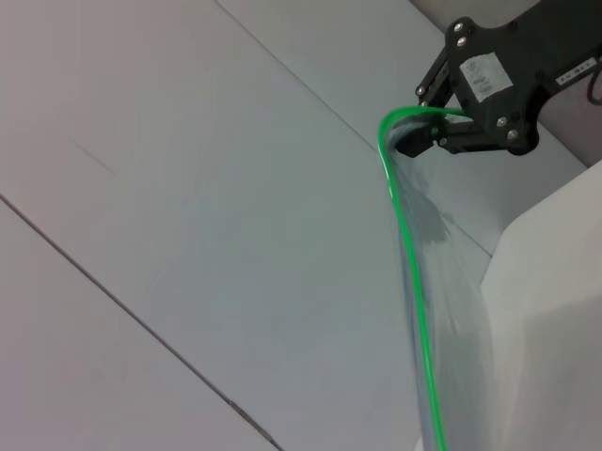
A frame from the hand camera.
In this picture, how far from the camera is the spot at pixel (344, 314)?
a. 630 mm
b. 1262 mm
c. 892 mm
a. 630 mm
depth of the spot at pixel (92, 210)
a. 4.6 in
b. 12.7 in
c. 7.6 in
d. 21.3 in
d. 21.3 in
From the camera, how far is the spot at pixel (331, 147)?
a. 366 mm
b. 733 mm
b. 733 mm
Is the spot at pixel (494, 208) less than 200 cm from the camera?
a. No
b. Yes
b. Yes
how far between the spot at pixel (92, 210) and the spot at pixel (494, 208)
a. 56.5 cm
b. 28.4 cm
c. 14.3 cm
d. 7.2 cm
a. 56.5 cm
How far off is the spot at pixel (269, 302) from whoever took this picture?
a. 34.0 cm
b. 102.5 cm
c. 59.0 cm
c. 59.0 cm
